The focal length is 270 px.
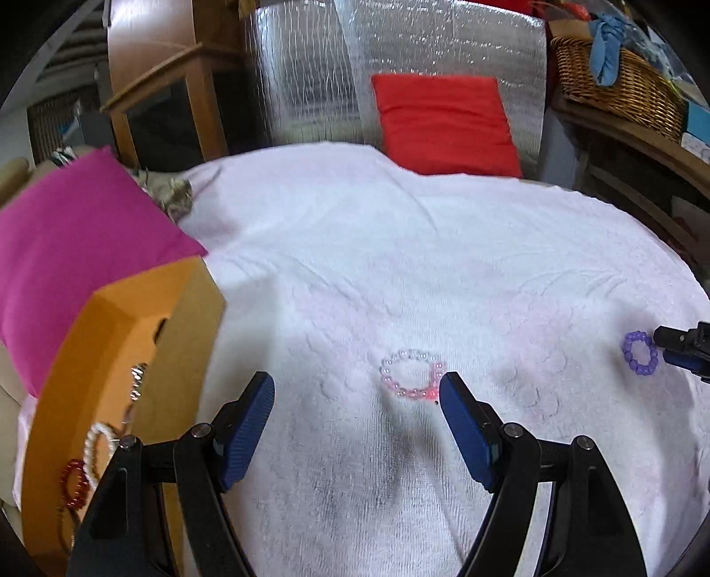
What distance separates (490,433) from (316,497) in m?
0.115

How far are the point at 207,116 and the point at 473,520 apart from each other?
0.923m

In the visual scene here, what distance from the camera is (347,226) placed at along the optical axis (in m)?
0.370

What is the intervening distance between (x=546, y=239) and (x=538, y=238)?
0.046 ft

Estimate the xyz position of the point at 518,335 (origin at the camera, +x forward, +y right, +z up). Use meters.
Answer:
(0.197, 0.138, -0.026)

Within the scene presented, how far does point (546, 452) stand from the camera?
0.060m

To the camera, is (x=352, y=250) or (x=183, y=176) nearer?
(x=352, y=250)

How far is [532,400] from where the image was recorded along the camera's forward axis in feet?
0.517

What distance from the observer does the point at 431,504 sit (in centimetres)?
12.2

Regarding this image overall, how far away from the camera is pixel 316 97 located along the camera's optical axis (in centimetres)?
70.2

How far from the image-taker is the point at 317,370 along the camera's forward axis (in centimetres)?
19.8

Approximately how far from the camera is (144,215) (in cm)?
31.5

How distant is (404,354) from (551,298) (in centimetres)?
16.3

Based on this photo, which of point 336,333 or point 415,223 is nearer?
point 336,333

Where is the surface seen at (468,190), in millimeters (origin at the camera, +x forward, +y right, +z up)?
(436, 209, 209)

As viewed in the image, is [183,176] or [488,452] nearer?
[488,452]

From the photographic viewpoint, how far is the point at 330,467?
0.145m

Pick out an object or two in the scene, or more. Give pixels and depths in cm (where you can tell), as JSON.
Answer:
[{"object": "silver foil panel", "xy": [400, 58]}, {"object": "white towel", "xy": [400, 266], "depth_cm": 28.1}, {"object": "red bead bracelet", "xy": [73, 484]}, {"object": "orange box", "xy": [111, 337]}, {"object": "white bead bracelet", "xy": [96, 448]}, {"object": "wicker basket", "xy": [617, 84]}]
